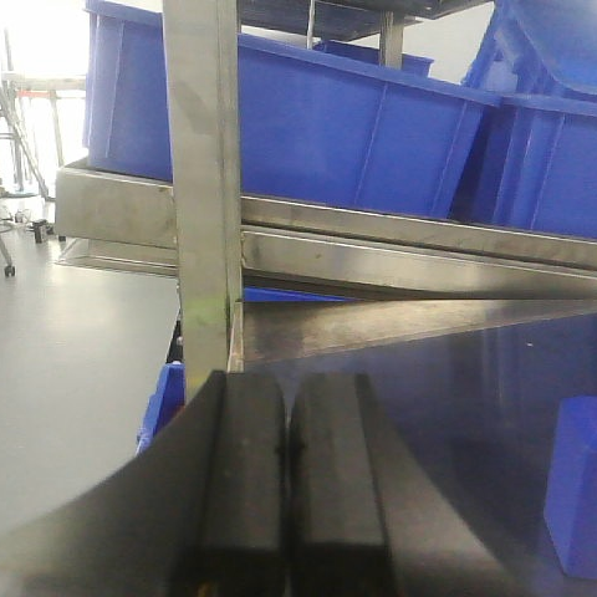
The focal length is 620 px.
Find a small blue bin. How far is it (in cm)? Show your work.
Pixel: (578, 168)
Edge pixels: (567, 234), (585, 103)
Apparent size = √((585 - 567)² + (234 - 103)²) = 132 px
Physical size ≈ 14.5 cm
Distance = focal length · physical size / apparent size = 620 · 14.5 / 132 = 68.1 cm
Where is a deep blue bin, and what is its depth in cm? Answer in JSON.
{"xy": [341, 131], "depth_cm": 69.7}
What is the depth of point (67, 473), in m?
1.496
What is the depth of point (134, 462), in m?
0.085
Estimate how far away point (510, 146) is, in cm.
69.6
